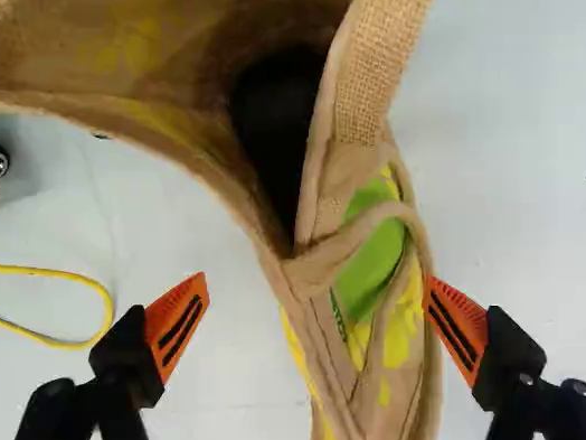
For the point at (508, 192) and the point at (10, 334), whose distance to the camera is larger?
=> point at (10, 334)
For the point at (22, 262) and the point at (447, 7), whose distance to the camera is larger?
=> point at (22, 262)
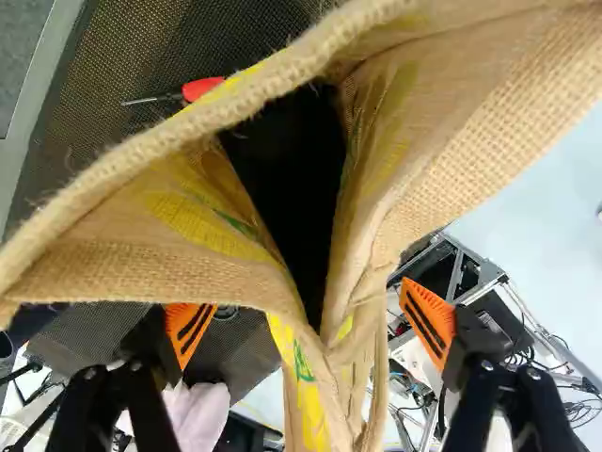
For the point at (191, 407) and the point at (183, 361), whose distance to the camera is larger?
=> point at (191, 407)
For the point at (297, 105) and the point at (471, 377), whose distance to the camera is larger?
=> point at (297, 105)
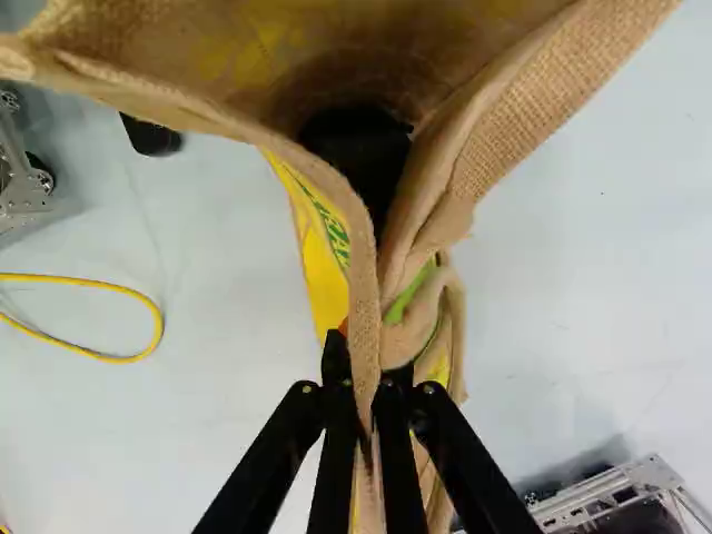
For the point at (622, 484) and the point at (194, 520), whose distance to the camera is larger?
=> point at (194, 520)
